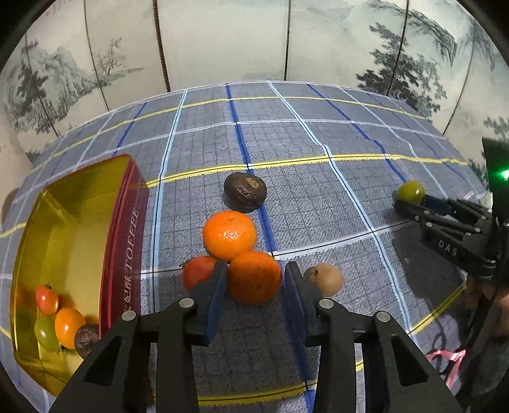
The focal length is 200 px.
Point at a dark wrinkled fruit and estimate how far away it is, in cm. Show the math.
Pixel: (245, 191)
Edge pixels: (223, 187), (266, 198)
Size in the image = sqrt((266 - 223)^2 + (198 - 187)^2) = 44 px
Physical size ≈ 3.9 cm
Depth = focal length * physical size / size in the image = 200 * 3.9 / 44 = 17.7 cm
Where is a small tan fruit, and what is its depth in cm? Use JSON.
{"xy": [324, 280], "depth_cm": 12.5}
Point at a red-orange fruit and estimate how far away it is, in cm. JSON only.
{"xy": [198, 273], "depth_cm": 12.0}
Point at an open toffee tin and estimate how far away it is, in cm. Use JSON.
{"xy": [127, 222], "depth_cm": 13.8}
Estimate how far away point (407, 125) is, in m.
0.337
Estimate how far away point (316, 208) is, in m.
0.185
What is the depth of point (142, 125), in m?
0.296
